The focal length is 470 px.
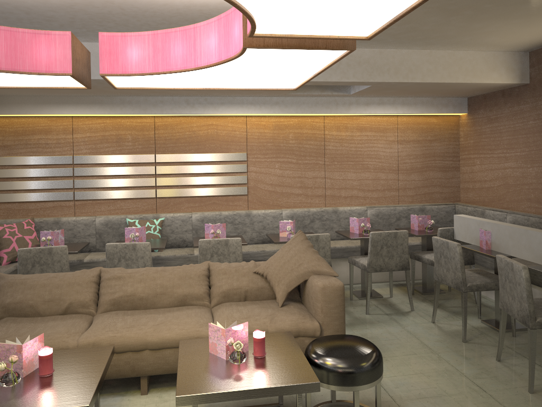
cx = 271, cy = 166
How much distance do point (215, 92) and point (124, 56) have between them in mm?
2607

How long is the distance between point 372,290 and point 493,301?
1.18 meters

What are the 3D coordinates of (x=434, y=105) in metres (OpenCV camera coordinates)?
(2.03, -0.76, 5.82)

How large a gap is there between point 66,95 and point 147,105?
844 millimetres

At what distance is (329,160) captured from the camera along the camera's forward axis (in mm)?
5798

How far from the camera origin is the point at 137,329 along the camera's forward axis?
2.93 metres

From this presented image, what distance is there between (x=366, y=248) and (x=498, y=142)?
201cm

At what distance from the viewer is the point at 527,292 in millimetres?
2866

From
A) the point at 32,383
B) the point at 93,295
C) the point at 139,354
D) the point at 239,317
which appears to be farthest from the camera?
the point at 93,295

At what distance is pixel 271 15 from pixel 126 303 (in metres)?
2.50

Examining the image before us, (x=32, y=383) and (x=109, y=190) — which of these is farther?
(x=109, y=190)

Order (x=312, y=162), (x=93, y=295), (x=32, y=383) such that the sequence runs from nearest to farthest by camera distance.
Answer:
(x=32, y=383)
(x=93, y=295)
(x=312, y=162)

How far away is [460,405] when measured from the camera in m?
2.71

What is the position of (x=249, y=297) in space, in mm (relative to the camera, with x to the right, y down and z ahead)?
(-161, 959, 3431)

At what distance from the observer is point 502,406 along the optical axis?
2.69 meters

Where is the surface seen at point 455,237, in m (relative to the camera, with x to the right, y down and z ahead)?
(1.76, 0.68, 4.46)

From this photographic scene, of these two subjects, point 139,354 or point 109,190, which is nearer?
point 139,354

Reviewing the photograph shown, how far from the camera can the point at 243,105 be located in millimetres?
5425

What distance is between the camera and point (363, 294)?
4889 millimetres

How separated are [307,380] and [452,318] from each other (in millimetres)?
2480

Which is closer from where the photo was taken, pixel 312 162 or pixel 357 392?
pixel 357 392

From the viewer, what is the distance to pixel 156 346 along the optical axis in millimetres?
2863

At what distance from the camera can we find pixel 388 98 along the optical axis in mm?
5721
